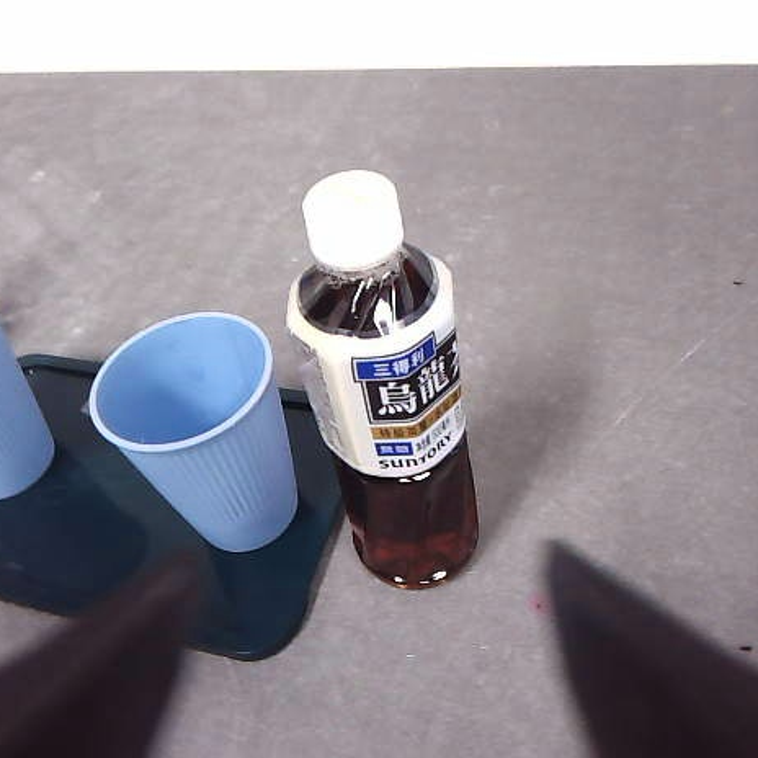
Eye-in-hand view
**How much more must the gripper move forward for its fingers to be level with the tray at pixel (x=46, y=549)? Report lengths in meters. A rough figure will do. Digits only.**
0.24

**The tray at pixel (x=46, y=549) is on the left or the right of the end effector?**
left

**How far does the hand have to reach forward to get level with the dark tea bottle at pixel (x=387, y=383)? Report lengths in meters. A rough figure will do. Digits only.**
0.14

